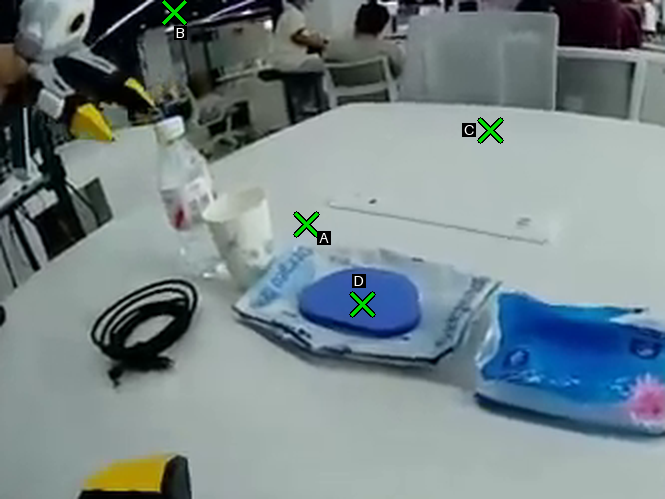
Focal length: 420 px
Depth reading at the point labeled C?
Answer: Approx. 79.0 cm.
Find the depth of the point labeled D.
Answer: Approx. 36.0 cm.
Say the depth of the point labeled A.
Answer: Approx. 55.1 cm.
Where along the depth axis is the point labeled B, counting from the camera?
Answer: Approx. 524.0 cm.
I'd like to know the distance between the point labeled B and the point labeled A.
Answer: Approx. 628.1 cm.
